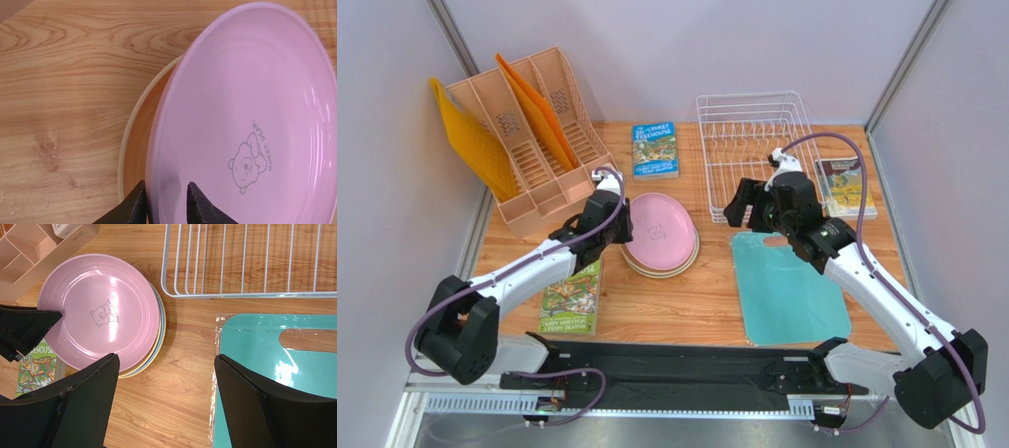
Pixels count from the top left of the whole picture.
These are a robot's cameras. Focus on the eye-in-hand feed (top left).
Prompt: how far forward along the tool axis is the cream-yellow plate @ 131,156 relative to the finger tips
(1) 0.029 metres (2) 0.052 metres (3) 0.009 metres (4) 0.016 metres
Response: (2) 0.052 metres

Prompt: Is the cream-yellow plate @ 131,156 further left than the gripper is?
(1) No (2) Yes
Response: (2) Yes

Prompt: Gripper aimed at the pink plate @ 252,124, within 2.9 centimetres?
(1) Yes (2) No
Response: (2) No

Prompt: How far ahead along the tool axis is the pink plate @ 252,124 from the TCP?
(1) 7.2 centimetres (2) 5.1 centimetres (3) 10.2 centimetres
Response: (2) 5.1 centimetres

